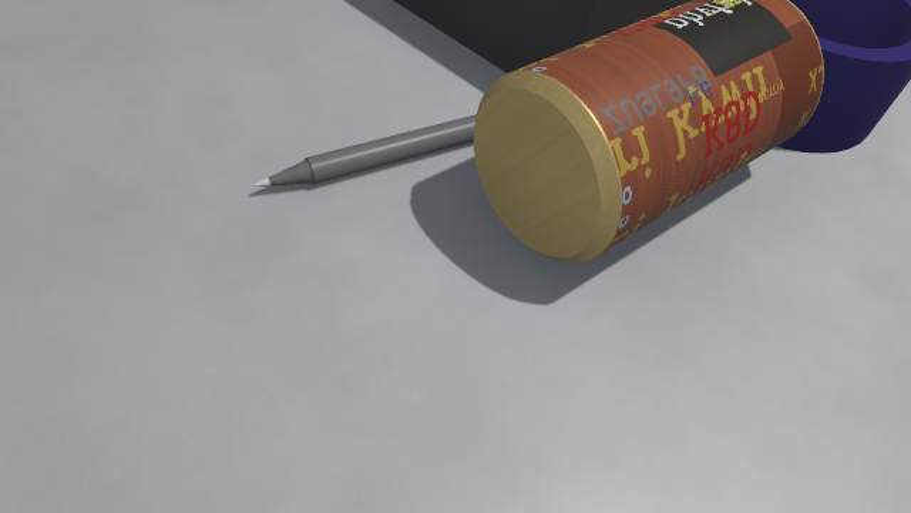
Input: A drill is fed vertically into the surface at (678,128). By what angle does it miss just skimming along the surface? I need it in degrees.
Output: 45
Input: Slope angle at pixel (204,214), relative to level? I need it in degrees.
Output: 0
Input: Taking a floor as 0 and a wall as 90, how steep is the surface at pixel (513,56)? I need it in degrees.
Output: 90
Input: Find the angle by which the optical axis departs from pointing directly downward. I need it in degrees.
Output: 40
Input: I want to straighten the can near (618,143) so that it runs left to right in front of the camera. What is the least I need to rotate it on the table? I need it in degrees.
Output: 39
